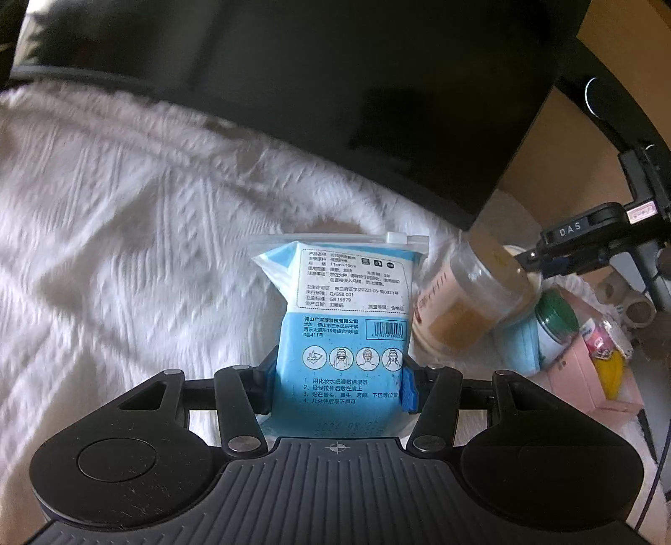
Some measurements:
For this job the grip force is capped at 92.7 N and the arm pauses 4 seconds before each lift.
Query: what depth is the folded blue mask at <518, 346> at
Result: Approx. 29.2 centimetres.
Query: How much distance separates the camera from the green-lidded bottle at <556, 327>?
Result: Approx. 27.1 centimetres.
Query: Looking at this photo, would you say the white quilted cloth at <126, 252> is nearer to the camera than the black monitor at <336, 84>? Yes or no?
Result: Yes.
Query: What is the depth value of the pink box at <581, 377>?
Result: Approx. 27.2 centimetres.
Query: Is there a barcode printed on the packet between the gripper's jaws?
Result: Yes, there is.
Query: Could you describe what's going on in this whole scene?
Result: A black gripper is holding or closing around a blue and white plastic packet with Chinese text, above a surface covered in textured white cloth. A large dark screen stands behind it, and on the right there are jars, a pink box with small items in it, and another black robotic-looking arm.
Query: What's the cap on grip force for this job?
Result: 92.7 N
